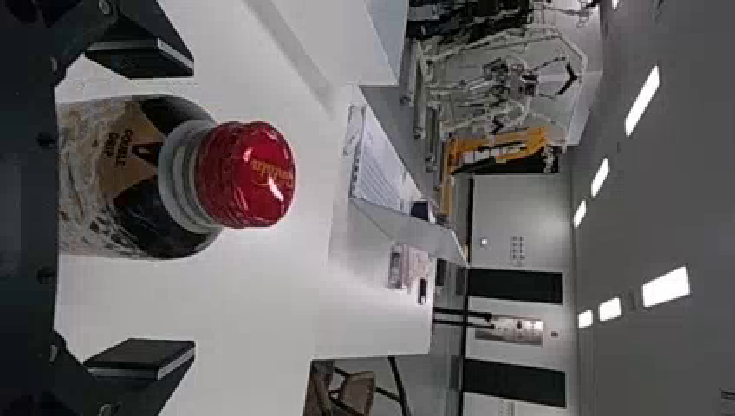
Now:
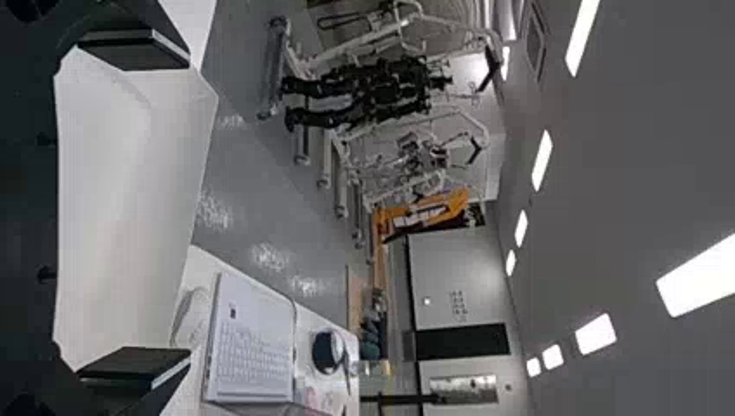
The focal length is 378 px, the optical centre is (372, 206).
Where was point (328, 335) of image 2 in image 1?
[424, 204]
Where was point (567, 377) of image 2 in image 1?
[623, 328]
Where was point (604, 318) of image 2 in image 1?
[680, 271]
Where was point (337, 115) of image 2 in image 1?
[431, 25]
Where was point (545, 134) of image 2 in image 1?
[653, 70]
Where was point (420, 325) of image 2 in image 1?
[474, 263]
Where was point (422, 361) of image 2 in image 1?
[471, 296]
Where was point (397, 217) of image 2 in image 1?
[469, 151]
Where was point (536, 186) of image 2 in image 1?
[628, 131]
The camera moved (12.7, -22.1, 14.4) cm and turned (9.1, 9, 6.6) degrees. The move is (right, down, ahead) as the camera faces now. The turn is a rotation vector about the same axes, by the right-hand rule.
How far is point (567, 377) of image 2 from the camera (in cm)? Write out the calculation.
Same point in image 1: (623, 328)
Lens distortion: small
Without the rotation = (623, 328) rotated by (-9.1, -9, -6.6) degrees = (571, 357)
Disparity in y = 357 - 377 = -20 px
Pixels from centre = 357 - 206 = 151 px
Depth = (focal length * move down - pixels from centre * move ahead) / disparity = (378 * (-22.1) - 151 * 14.4) / (-20) = (-8353.8 - 2174.4) / (-20) = -10528.2 / (-20) = 526.4 cm
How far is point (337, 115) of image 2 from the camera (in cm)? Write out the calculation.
Same point in image 1: (431, 25)
Lens distortion: small
Without the rotation = (431, 25) rotated by (-9.1, -9, -6.6) degrees = (353, 93)
Disparity in y = 93 - 115 = -22 px
Pixels from centre = 93 - 206 = -113 px
Depth = (focal length * move down - pixels from centre * move ahead) / disparity = (378 * (-22.1) - (-113) * 14.4) / (-22) = (-8353.8 - (-1627.2)) / (-22) = -6726.6 / (-22) = 305.8 cm
